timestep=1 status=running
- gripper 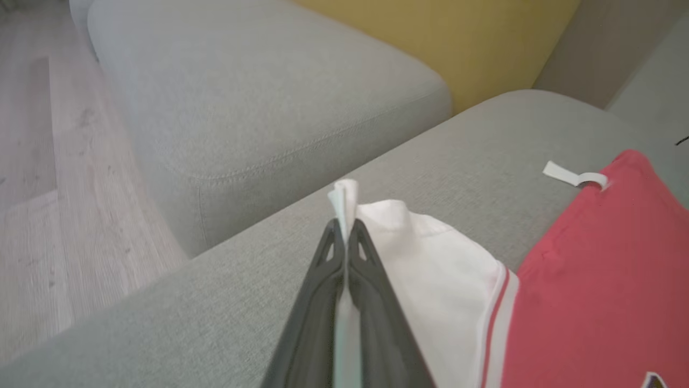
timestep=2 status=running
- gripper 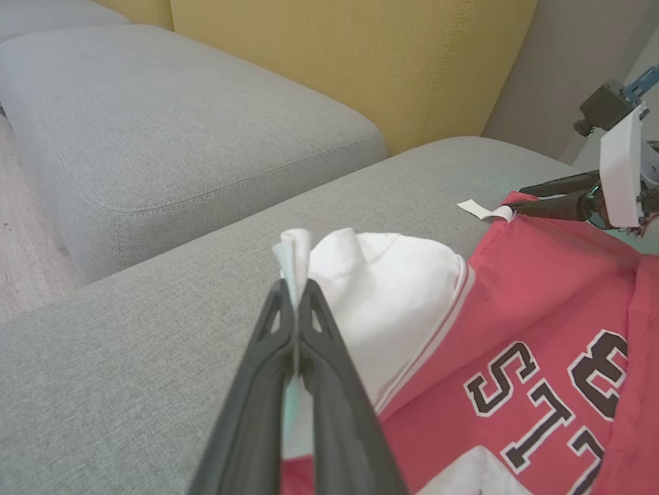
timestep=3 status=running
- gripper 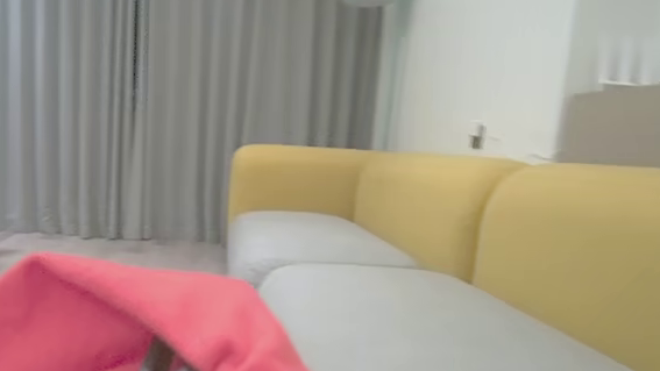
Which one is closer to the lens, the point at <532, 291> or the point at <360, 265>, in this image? The point at <532, 291>.
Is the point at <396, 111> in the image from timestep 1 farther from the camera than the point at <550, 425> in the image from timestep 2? Yes.
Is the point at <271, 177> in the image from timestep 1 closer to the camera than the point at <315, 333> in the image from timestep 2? No.
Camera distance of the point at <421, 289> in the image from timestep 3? 54.4 inches.
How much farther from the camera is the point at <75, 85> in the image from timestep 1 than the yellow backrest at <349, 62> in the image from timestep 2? 14.1 inches.
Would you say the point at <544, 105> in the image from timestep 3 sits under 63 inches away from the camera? No.
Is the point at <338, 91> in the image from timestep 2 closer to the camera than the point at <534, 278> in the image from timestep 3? Yes.
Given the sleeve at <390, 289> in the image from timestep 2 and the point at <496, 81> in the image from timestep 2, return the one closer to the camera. The sleeve at <390, 289> in the image from timestep 2.
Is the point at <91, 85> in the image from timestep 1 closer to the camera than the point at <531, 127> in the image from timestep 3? Yes.
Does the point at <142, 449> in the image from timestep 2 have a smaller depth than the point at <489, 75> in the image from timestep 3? Yes.
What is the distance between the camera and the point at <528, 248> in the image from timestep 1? 8.7 inches.
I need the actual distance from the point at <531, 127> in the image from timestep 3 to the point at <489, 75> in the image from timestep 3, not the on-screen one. 15.9 inches.
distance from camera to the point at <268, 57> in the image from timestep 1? 18.8 inches.
